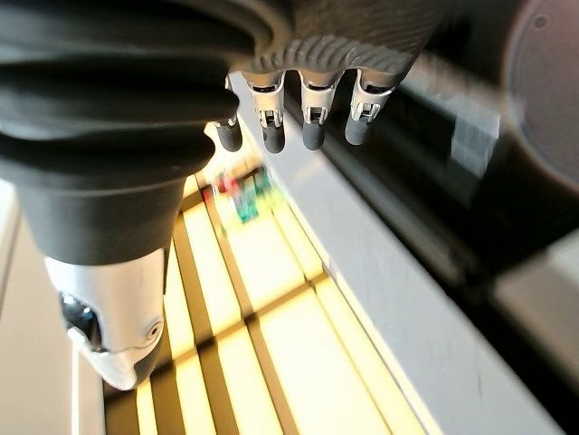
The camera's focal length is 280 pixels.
What is the depth value of the spot at pixel column 92, row 335, in mm?
82 mm

Is the spot at pixel column 271, row 87 at less than 90 mm from the camera?
no

Length of the straight line joining the spot at pixel column 119, row 307 and the spot at pixel column 391, row 17, in mm?
108 mm

Measure the straight-line distance from the spot at pixel column 271, row 87 to the spot at pixel column 106, row 217. [mm]
103 mm

